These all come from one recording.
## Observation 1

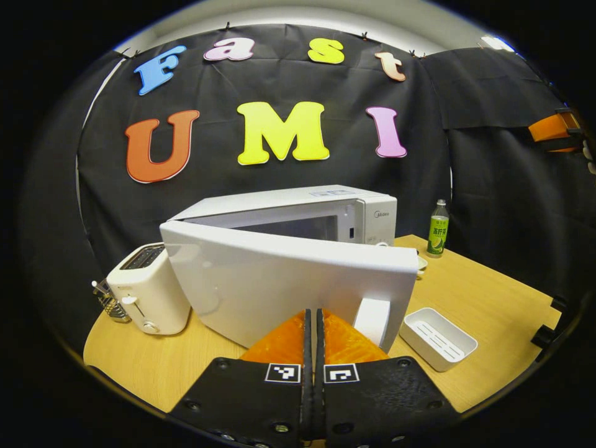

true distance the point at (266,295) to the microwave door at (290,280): 3.7 cm
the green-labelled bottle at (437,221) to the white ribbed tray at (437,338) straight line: 37.3 cm
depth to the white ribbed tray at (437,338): 21.3 cm
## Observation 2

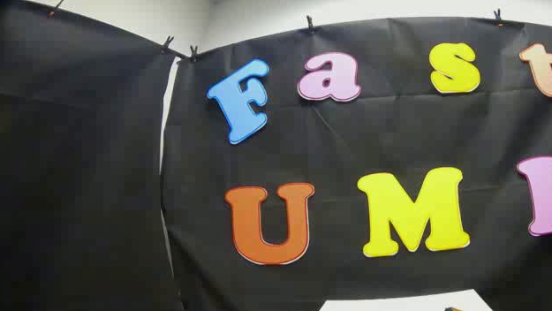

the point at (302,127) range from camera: 88.8 cm
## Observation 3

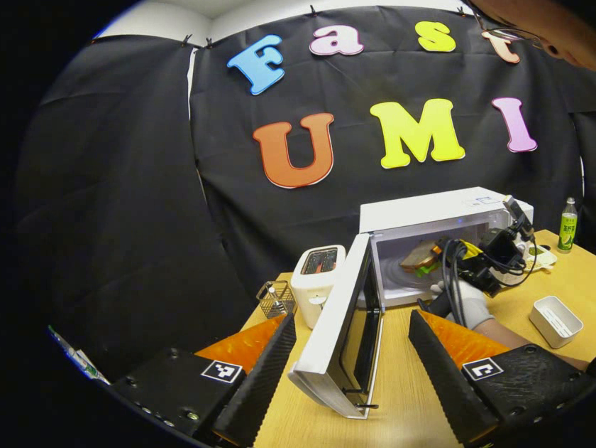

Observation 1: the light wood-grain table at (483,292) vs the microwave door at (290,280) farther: The light wood-grain table
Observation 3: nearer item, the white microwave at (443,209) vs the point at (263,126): The white microwave at (443,209)
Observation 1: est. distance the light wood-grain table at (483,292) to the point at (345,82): 97.3 cm
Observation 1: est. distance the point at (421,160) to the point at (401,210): 29.2 cm
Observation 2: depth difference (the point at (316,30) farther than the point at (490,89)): 27.4 cm
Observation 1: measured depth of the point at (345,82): 63.1 cm
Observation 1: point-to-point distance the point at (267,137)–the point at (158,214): 47.4 cm
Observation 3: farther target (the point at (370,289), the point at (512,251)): The point at (370,289)
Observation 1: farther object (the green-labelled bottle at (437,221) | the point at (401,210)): The point at (401,210)
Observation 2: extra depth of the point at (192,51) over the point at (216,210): 24.3 cm
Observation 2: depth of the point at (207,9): 169.8 cm
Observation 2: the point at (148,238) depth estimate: 85.4 cm
